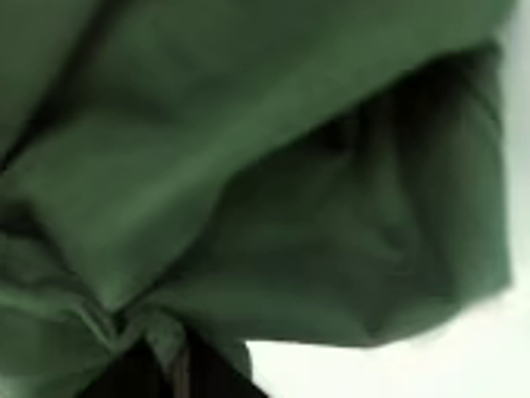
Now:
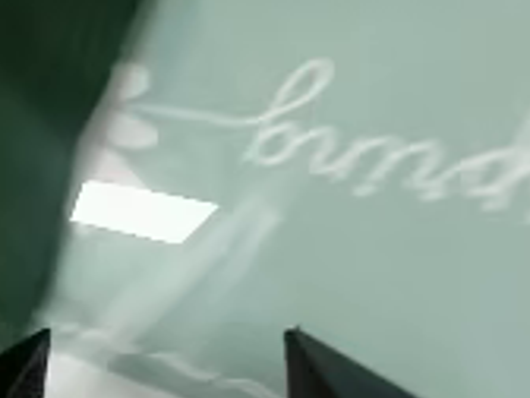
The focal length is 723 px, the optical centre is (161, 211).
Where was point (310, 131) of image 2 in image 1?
out of view
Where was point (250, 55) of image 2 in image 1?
out of view
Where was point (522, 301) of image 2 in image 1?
out of view
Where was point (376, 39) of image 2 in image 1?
out of view
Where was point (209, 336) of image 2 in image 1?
out of view
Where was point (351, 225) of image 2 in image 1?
out of view
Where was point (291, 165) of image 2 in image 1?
out of view
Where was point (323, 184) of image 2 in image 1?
out of view
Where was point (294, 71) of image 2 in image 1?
out of view
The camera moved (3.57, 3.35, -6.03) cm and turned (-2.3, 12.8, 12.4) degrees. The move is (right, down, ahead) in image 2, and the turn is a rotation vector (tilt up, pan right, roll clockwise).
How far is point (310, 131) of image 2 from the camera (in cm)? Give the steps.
In image 1: out of view, so can't triangulate
Depth by eye ≈ 22.2 cm
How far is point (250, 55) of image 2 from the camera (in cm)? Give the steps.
In image 1: out of view, so can't triangulate
Depth by eye ≈ 22.1 cm
